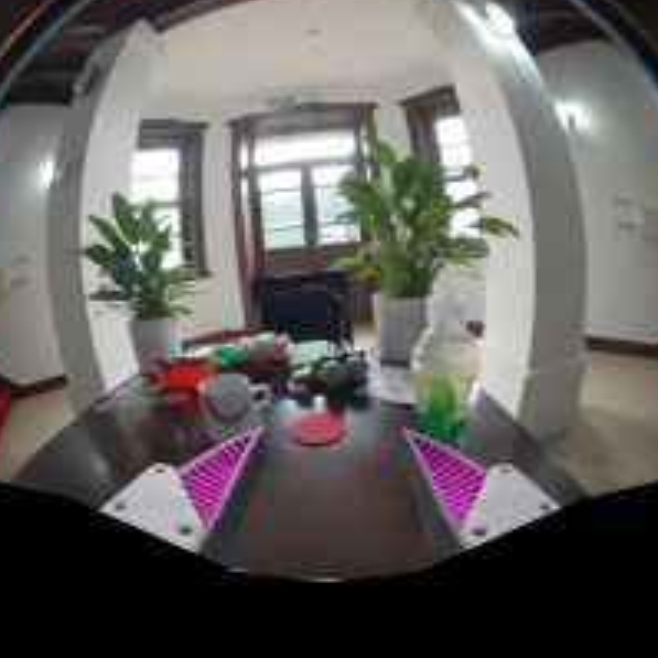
Distance of the small red coaster @ x=315, y=431 from the lens in cm? Tell me briefly.
Answer:
Approximately 46.1 cm.
What's the z-distance of the spot at pixel x=243, y=282 from the camera in cm? Tell me briefly.
Answer:
Close to 357.9 cm.
What is the depth value of the spot at pixel x=246, y=94 in cm? Tell me briefly.
Answer:
Roughly 273.7 cm.
what is the distance from camera to the spot at pixel x=550, y=243 minus the distance to the dark round table @ x=305, y=497
Answer in cm. Tell me briefly.
Answer:
Something like 56.7 cm.
Depth of the white cup @ x=229, y=395 from the viewer in cm? Tell me briefly.
Answer:
The depth is 40.2 cm.
